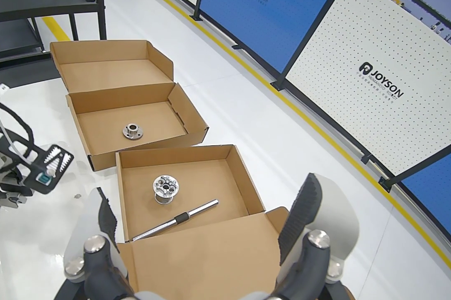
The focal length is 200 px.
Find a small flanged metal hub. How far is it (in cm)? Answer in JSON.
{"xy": [164, 186], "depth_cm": 46.2}
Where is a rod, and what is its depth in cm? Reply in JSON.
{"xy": [181, 218], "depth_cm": 45.6}
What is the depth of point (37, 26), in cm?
122.6
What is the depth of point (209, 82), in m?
1.472
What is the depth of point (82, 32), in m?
1.316
